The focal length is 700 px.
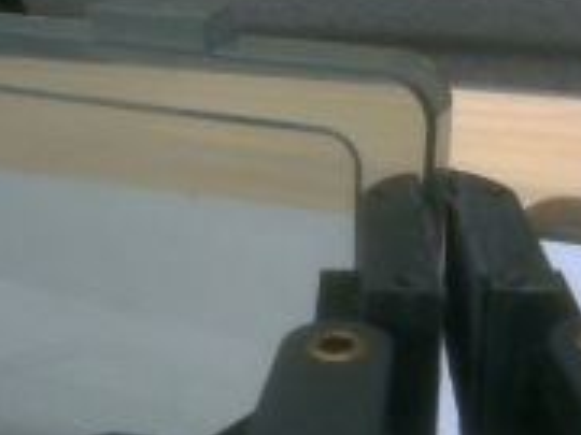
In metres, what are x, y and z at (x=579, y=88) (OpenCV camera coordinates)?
(0.522, -0.233, 1.211)

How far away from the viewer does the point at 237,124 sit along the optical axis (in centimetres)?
13.6

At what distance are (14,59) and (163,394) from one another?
85 mm

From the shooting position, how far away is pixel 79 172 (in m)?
0.17

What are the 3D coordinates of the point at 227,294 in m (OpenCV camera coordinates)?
(-0.014, 0.017, 0.163)

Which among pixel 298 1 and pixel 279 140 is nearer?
pixel 279 140

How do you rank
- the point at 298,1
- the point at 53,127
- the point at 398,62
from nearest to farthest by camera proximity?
1. the point at 398,62
2. the point at 53,127
3. the point at 298,1

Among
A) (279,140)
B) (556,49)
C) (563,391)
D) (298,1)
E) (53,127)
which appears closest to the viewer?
(563,391)

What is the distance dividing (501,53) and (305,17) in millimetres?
433

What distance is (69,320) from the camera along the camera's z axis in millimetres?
181

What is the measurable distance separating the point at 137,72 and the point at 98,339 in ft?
0.24

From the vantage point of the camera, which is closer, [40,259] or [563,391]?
[563,391]

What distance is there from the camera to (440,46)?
4.440 ft

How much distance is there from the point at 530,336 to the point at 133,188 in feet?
0.35

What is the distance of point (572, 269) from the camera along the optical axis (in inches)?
9.31

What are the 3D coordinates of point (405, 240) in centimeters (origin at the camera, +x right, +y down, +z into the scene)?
(1.4, 0.3, 8.5)

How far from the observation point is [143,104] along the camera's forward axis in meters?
0.14

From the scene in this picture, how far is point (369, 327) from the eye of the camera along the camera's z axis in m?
0.08

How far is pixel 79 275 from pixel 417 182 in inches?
4.09

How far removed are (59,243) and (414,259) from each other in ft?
0.38

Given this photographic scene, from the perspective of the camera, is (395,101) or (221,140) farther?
(221,140)

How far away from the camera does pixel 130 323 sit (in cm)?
17.5

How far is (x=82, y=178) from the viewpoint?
0.17 metres
